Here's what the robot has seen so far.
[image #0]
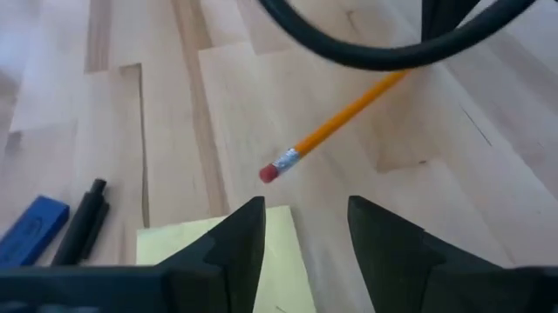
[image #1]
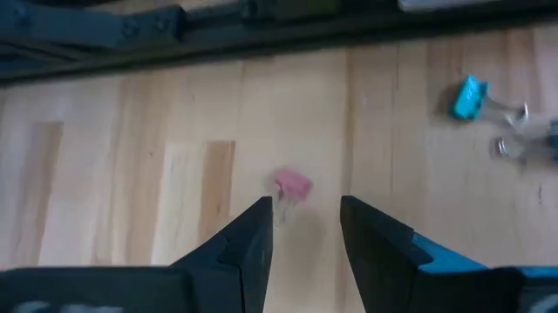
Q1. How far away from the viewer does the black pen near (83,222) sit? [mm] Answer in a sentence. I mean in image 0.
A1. Its depth is about 146 millimeters.

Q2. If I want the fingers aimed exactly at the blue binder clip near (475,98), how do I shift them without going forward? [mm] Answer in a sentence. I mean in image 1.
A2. Translate 66 millimeters right and 40 millimeters up.

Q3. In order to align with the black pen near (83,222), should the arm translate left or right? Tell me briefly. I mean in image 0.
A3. Left, as far as I can tell.

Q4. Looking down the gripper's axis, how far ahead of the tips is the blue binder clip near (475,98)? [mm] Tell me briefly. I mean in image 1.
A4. 15 millimeters more.

